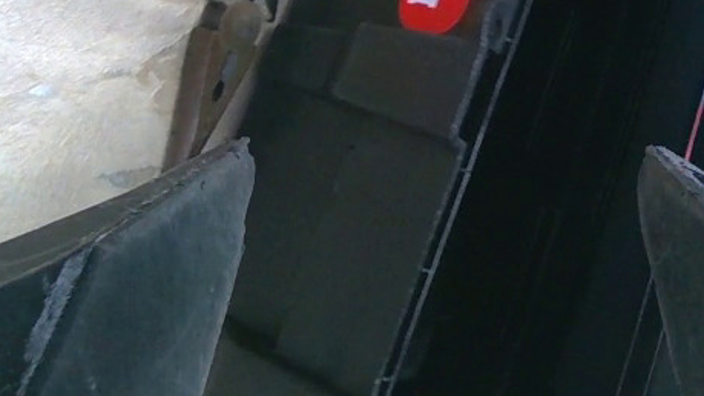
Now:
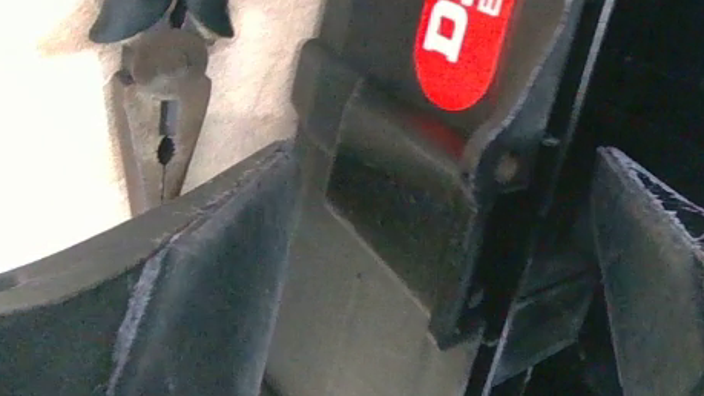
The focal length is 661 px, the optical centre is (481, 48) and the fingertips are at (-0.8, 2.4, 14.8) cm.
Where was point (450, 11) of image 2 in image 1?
out of view
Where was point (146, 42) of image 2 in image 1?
[234, 3]
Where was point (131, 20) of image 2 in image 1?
out of view
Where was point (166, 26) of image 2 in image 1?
out of view
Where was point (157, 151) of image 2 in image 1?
[213, 90]
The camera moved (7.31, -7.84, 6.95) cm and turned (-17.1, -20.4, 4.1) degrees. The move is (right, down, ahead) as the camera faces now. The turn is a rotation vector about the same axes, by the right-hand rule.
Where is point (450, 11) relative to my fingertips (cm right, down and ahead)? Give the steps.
Match in image 1: out of view, so can't triangulate
Depth by eye ≈ 14.3 cm
Right of the camera = (x - centre x) × depth / focal length = (450 - 481) × 14.3 / 661 = -0.7 cm
Down from the camera = (y - centre y) × depth / focal length = (11 - 48) × 14.3 / 661 = -0.8 cm
Offset = (right, down, depth) - fingertips = (-0.7, -0.8, 14.3) - (-0.8, 2.4, 14.8) = (0.1, -3.2, -0.5) cm
Between the fingers? no
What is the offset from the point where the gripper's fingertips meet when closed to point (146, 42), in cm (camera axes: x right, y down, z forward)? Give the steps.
Match in image 1: (234, 3)
Lens distortion: small
Without the rotation = (234, 3) rotated by (17.1, 20.4, -4.1) degrees = (465, -187)
Shift in x = 465 - 146 = 319 px
Pixels from centre = 465 - 481 = -16 px
Depth = (focal length × move right - pixels from centre × move ahead) / shift = (661 × 7.31 - (-16) × 6.95) / 319 = (4831.91 - (-111.2)) / 319 = 4943.11 / 319 = 15.5 cm
Right of the camera = (x - centre x) × depth / focal length = (146 - 481) × 15.5 / 661 = -7.9 cm
Down from the camera = (y - centre y) × depth / focal length = (42 - 48) × 15.5 / 661 = -0.1 cm
Offset = (right, down, depth) - fingertips = (-7.9, -0.1, 15.5) - (-0.8, 2.4, 14.8) = (-7.1, -2.5, 0.7) cm
Between the fingers? no
